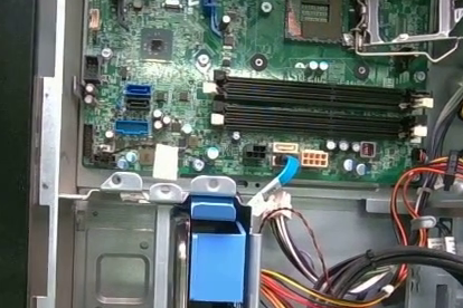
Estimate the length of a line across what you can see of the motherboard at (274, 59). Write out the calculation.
Actual size: about 24.5 cm
Opposite edges: (84, 56), (426, 63)
Size in the image = sqrt((426 - 84)^2 + (63 - 56)^2) = 342 px
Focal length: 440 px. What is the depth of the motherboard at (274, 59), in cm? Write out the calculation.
Depth = focal length * actual size / size in the image = 440 * 24.5 / 342 = 31.5 cm
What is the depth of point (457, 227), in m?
0.288
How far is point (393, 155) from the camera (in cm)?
32.4
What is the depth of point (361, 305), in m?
0.265
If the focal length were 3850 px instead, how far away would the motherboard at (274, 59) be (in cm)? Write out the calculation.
Depth = focal length * actual size / size in the image = 3850 * 24.5 / 342 = 275.8 cm
